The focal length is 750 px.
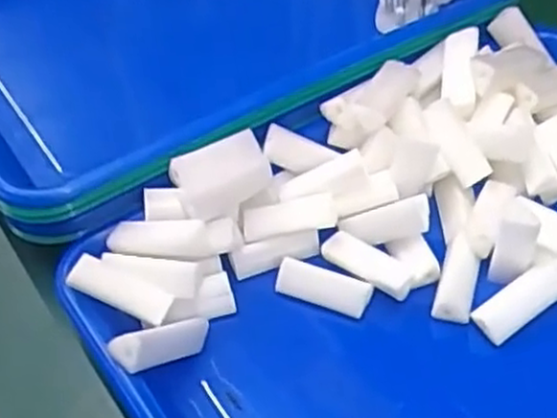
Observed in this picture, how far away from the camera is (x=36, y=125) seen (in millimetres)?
566

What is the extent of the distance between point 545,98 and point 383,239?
4.86 inches

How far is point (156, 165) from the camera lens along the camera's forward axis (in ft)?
1.233

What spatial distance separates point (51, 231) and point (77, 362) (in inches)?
18.68

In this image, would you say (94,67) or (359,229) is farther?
(94,67)

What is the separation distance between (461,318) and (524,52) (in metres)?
0.156

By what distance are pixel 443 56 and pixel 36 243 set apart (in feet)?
0.781

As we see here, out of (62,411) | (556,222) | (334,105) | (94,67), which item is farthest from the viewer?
(62,411)

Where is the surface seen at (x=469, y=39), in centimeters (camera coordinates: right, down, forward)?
(10.6, -9.2, 41.8)

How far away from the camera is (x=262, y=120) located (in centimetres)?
39.9

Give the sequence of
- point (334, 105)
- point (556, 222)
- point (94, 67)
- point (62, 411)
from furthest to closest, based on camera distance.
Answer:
point (62, 411), point (94, 67), point (334, 105), point (556, 222)

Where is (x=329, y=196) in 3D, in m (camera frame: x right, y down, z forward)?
(0.027, -0.006, 0.381)

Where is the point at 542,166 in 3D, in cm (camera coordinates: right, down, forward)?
(13.5, -2.1, 37.9)

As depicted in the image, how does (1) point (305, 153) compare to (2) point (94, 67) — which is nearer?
(1) point (305, 153)

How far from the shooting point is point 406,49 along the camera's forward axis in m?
0.431

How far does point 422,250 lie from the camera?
369 mm

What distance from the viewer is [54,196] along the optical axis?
0.365 m

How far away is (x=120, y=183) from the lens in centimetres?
37.6

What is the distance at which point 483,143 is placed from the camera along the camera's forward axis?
0.395 meters

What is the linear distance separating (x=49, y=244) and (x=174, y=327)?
0.279ft

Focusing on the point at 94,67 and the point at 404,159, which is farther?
the point at 94,67

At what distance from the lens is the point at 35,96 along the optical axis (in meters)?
0.556

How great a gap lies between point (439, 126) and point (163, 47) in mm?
258
